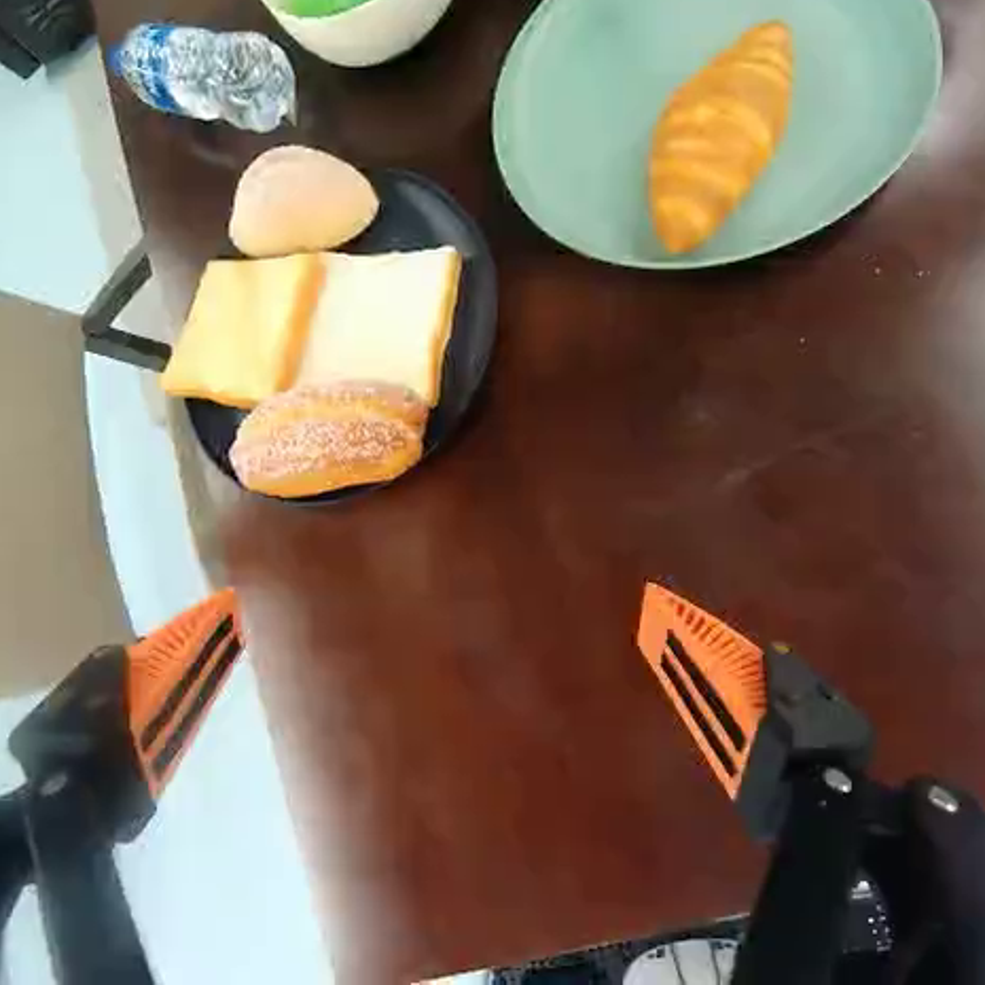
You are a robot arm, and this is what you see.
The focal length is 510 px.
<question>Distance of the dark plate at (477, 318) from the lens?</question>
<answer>It's about 33.7 centimetres away.</answer>
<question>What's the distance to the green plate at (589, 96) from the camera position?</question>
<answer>About 34.0 centimetres.</answer>
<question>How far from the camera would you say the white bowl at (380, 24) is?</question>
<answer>35.5 centimetres or so.</answer>
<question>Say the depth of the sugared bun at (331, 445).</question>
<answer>Roughly 28.7 centimetres from the viewpoint.</answer>
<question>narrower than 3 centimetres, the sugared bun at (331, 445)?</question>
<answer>No.</answer>
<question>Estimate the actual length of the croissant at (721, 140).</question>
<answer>Probably 13.0 centimetres.</answer>
